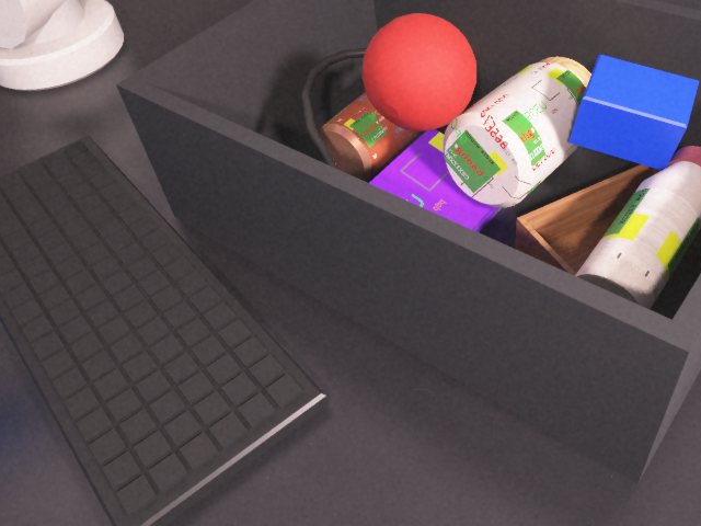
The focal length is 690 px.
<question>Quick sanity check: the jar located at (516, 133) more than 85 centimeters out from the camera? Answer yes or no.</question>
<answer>no</answer>
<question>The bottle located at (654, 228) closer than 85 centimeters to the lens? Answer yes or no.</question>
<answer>yes</answer>
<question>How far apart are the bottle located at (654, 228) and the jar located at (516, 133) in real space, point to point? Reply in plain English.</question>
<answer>Between the bottle located at (654, 228) and the jar located at (516, 133), the distance is 10.2 centimeters.</answer>
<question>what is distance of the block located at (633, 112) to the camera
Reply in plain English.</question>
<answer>The distance from the camera to the block located at (633, 112) comes out to 39.1 centimeters.</answer>
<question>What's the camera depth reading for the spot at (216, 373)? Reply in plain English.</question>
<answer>The spot at (216, 373) has a depth from the camera of 42.2 centimeters.</answer>
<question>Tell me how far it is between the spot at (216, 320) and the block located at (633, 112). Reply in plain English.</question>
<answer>The distance separating the spot at (216, 320) and the block located at (633, 112) is roughly 28.5 centimeters.</answer>
